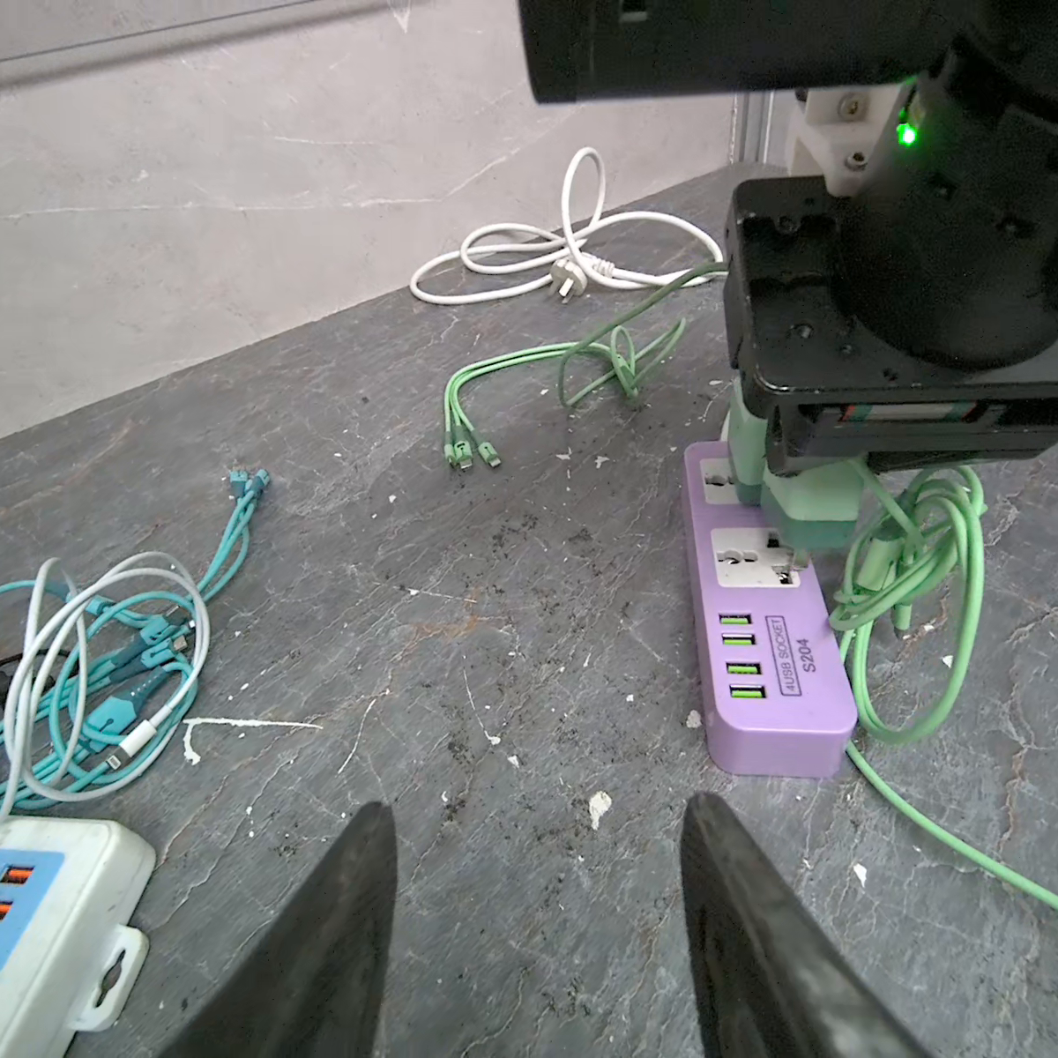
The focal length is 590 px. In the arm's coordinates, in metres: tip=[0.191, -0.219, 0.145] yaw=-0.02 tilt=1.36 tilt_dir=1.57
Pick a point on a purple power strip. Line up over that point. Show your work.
Purple power strip: at (765, 622)
Where the gripper would land: (586, 1049)
Gap right in the image ≈ 0.084 m
Gap up in the image ≈ 0.115 m
Image right, in the arm's axes = (cos(yaw), sin(yaw)) = (cos(-0.02), sin(-0.02)) = (1.000, -0.020)
Image up, in the arm's axes = (-sin(yaw), cos(yaw)) = (0.020, 1.000)
Move = gap right × image right + gap up × image up = 0.084 × (1.000, -0.020) + 0.115 × (0.020, 1.000) = (0.086, 0.113) m
New position = tip + move = (0.191, -0.219) + (0.086, 0.113) = (0.277, -0.106) m
Distance to move = √(0.086² + 0.113²) = 0.142 m
Lined up to begin with (within 0.02 m)? 0.142 ≥ 0.02, so no
